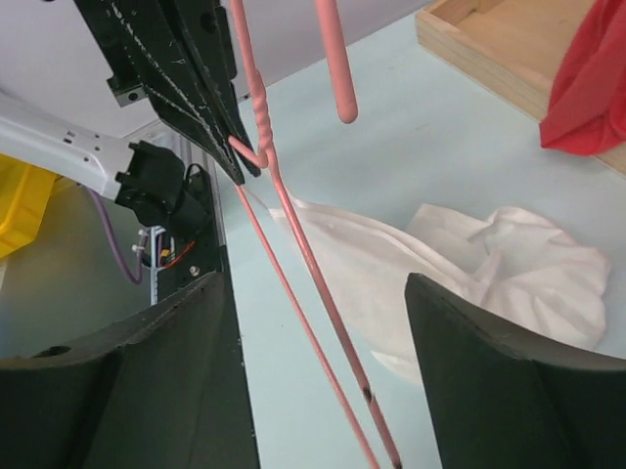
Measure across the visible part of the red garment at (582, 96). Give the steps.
Physical size: about 12.1 cm
Edges: (582, 21), (582, 154)
Size in the image = 154 - 21 = 133 px
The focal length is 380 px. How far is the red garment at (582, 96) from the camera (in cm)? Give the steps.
Depth = focal length * physical size / size in the image = 380 * 12.1 / 133 = 34.6 cm
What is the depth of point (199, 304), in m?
0.122
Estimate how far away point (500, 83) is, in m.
0.477
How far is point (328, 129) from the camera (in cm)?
58.0
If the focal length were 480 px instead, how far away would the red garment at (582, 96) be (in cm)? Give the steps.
Depth = focal length * physical size / size in the image = 480 * 12.1 / 133 = 43.7 cm
